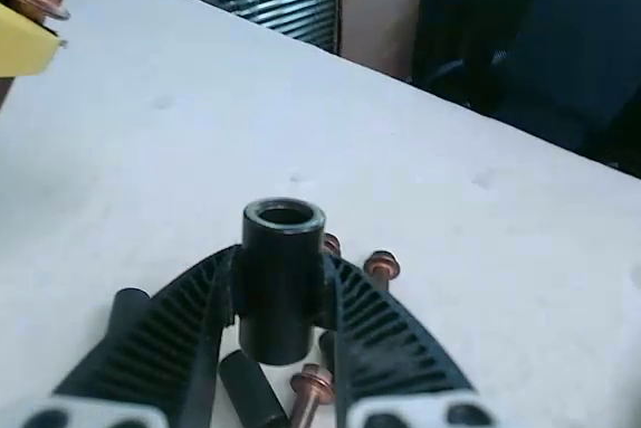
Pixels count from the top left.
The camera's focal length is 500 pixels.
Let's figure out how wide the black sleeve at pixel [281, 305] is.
approx. 0.022 m
